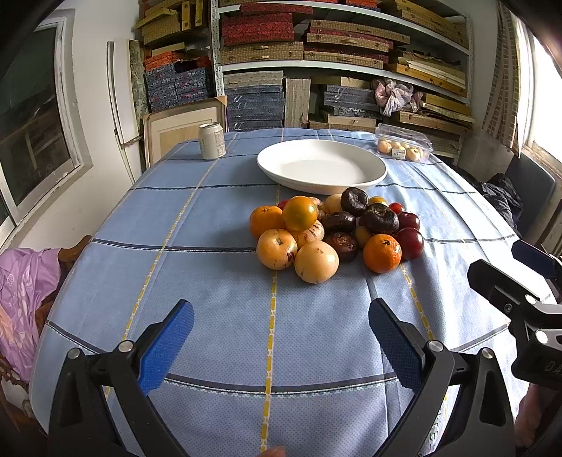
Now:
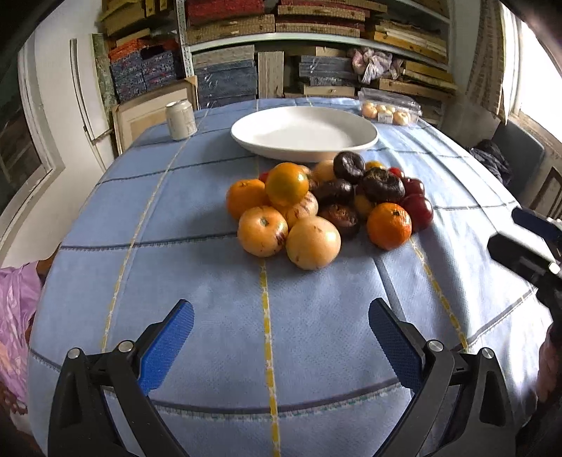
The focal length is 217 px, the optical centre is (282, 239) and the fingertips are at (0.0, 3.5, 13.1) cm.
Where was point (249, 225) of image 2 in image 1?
[266, 243]
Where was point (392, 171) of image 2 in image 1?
[392, 207]
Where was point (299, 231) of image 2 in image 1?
[305, 251]
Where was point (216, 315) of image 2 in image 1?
[231, 311]
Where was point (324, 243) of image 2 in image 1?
[324, 263]
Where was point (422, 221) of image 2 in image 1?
[413, 251]
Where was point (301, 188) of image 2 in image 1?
[311, 218]
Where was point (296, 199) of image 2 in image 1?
[306, 226]
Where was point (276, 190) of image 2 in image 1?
[291, 217]
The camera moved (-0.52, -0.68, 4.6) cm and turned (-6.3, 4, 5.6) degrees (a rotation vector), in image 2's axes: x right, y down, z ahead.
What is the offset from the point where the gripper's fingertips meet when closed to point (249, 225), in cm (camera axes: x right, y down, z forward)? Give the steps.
In image 1: (266, 243)
Lens distortion: small
Corrected for the turn = (266, 243) rotated by (6.3, -4, -5.6) degrees = (250, 221)
Shift in y = 221 - 225 = -4 px, too small to triangulate
Depth by eye ≈ 17.8 cm
Right of the camera = (x - centre x) × depth / focal length = (249 - 282) × 17.8 / 217 = -2.7 cm
Down from the camera = (y - centre y) × depth / focal length = (225 - 239) × 17.8 / 217 = -1.1 cm
Offset = (right, down, depth) - fingertips = (-2.7, -1.1, 17.8) - (0.0, 3.5, 13.1) = (-2.7, -4.6, 4.7) cm
Would closing now pinch that exact spot? no
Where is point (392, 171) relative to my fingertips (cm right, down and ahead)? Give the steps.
In image 1: (392, 207)
Lens distortion: too large to triangulate
Depth by eye ≈ 24.8 cm
Right of the camera ≈ 14.6 cm
Down from the camera ≈ -8.9 cm
Offset = (right, down, depth) - fingertips = (14.6, -8.9, 24.8) - (0.0, 3.5, 13.1) = (14.6, -12.4, 11.7) cm
Would closing now pinch that exact spot? no
